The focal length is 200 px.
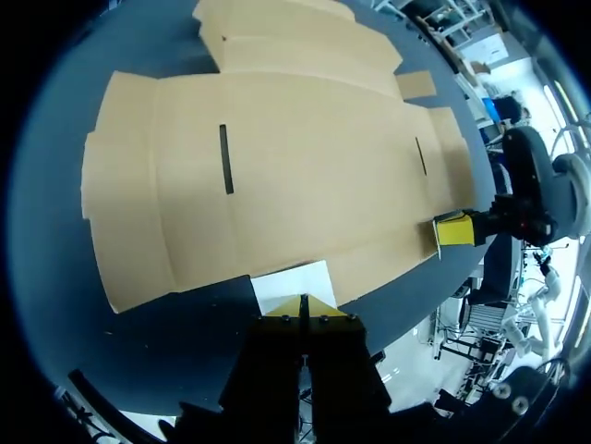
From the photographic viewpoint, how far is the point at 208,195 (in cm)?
9.7

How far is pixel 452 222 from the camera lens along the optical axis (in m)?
0.148

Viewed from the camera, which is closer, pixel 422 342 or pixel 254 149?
pixel 254 149

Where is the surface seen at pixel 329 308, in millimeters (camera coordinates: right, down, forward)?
(13, 42, 96)

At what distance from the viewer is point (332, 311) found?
3.67 inches

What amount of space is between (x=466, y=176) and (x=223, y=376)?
33.1 centimetres

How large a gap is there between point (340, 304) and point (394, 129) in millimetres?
169

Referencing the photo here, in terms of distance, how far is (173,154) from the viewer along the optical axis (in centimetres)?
8.9

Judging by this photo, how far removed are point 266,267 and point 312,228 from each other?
0.122ft

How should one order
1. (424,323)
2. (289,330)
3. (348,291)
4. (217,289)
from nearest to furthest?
(289,330), (217,289), (348,291), (424,323)

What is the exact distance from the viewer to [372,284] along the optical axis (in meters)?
0.135

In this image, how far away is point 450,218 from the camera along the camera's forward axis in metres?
0.156

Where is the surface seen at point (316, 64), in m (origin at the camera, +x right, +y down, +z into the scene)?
(0.011, -0.152, 0.132)

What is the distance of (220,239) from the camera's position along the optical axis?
0.098 m

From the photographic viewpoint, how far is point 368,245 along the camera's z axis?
136 millimetres

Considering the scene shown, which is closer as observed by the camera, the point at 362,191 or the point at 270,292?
the point at 270,292

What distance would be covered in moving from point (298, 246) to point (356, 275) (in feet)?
0.157

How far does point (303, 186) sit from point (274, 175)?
19mm

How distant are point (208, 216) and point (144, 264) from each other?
4.8cm

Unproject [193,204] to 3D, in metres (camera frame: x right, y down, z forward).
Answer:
(-0.061, -0.013, 0.094)

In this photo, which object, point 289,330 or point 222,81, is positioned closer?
point 289,330

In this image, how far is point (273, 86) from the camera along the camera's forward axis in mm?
115

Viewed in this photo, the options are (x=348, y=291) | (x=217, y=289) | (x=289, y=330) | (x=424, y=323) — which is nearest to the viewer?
(x=289, y=330)
